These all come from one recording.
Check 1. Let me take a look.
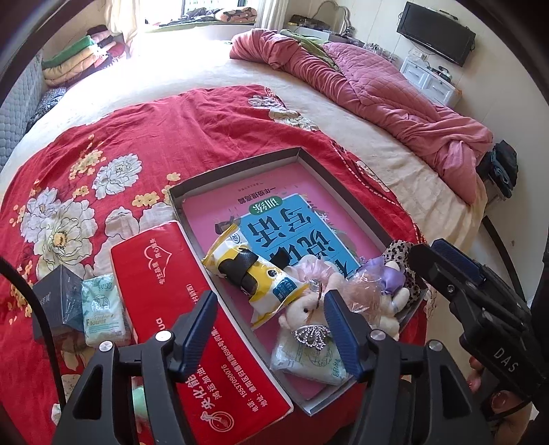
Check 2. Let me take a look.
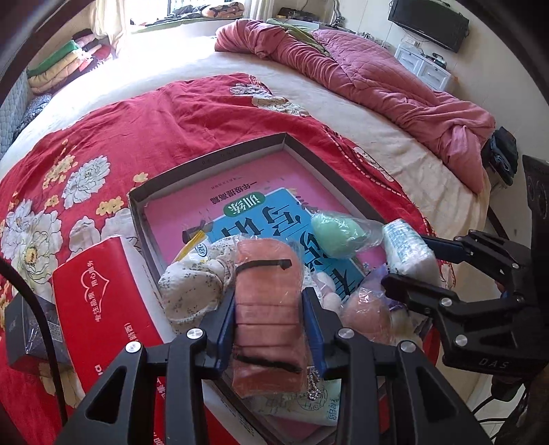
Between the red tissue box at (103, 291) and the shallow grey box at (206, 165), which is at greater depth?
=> Given the red tissue box at (103, 291) and the shallow grey box at (206, 165), the farther one from the lens is the shallow grey box.
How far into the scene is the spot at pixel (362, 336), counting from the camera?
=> From where the picture was taken, the spot at pixel (362, 336) is about 74 millimeters away.
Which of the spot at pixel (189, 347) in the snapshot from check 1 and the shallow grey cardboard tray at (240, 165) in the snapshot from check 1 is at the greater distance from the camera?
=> Between the shallow grey cardboard tray at (240, 165) in the snapshot from check 1 and the spot at pixel (189, 347) in the snapshot from check 1, the one that lies farther from the camera is the shallow grey cardboard tray at (240, 165) in the snapshot from check 1.
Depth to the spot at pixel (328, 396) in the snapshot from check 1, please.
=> Measured from the camera, the spot at pixel (328, 396) in the snapshot from check 1 is 162 millimeters away.
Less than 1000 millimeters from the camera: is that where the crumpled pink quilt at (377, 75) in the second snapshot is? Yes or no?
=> Yes
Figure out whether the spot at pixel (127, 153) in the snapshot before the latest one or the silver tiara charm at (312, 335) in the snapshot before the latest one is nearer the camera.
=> Between the silver tiara charm at (312, 335) in the snapshot before the latest one and the spot at pixel (127, 153) in the snapshot before the latest one, the one closer to the camera is the silver tiara charm at (312, 335) in the snapshot before the latest one.
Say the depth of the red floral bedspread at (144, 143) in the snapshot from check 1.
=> Measured from the camera, the red floral bedspread at (144, 143) in the snapshot from check 1 is 334 millimeters away.
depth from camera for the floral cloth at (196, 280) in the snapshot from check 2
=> The distance from the camera to the floral cloth at (196, 280) in the snapshot from check 2 is 108 millimeters.
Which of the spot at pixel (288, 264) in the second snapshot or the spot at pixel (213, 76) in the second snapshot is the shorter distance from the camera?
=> Comparing how far the spot at pixel (288, 264) in the second snapshot and the spot at pixel (213, 76) in the second snapshot are from the camera, the nearer is the spot at pixel (288, 264) in the second snapshot.
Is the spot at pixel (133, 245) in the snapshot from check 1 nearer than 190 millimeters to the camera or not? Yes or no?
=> Yes
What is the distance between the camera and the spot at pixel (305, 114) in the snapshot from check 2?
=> The camera is separated from the spot at pixel (305, 114) in the snapshot from check 2 by 376 millimeters.
